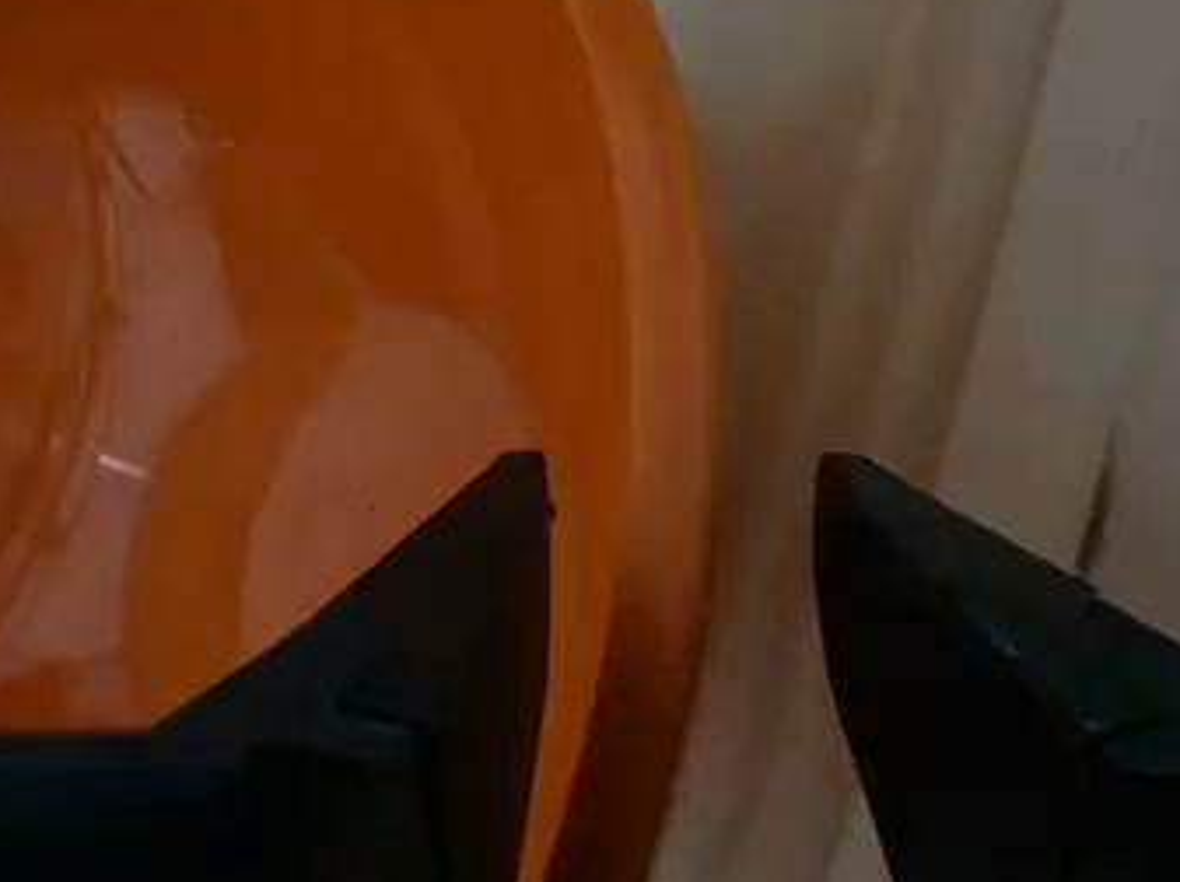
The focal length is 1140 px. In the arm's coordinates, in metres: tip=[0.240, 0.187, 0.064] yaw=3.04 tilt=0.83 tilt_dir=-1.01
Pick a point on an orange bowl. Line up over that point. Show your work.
Orange bowl: at (120, 215)
Spot straight below the gripper: (712, 511)
Error right in the picture ≈ -0.125 m
Error up in the picture ≈ 0.060 m
Picture right, in the arm's axes = (cos(yaw), sin(yaw)) = (cos(3.04), sin(3.04)) = (-0.995, 0.101)
Picture up, in the arm's axes = (-sin(yaw), cos(yaw)) = (-0.101, -0.995)
Move = error right × picture right + error up × picture up = -0.125 × (-0.995, 0.101) + 0.060 × (-0.101, -0.995) = (0.118, -0.072) m
New position = tip + move = (0.240, 0.187) + (0.118, -0.072) = (0.358, 0.115) m
Distance to move = √(0.118² + (-0.072)²) = 0.138 m
Lined up before moving (within 0.02 m)? 0.138 ≥ 0.02, so no
